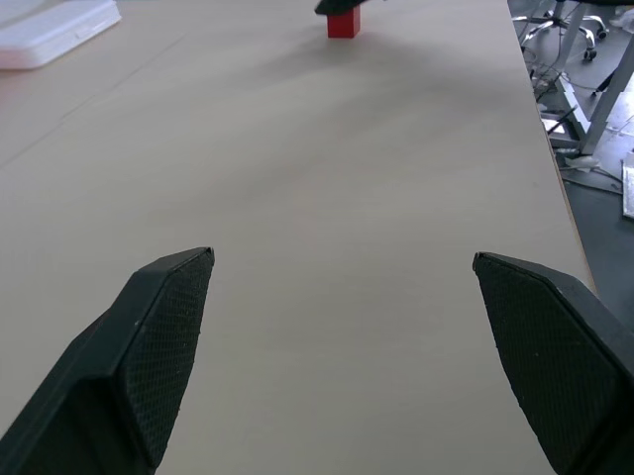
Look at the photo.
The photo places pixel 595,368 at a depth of 6.0 centimetres.
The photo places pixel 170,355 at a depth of 7.2 centimetres.
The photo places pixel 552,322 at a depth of 7.0 centimetres.
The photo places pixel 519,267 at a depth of 8.3 centimetres.
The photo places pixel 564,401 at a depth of 6.6 centimetres.
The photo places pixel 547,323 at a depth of 7.2 centimetres.
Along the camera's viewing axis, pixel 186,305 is 8.2 centimetres out.
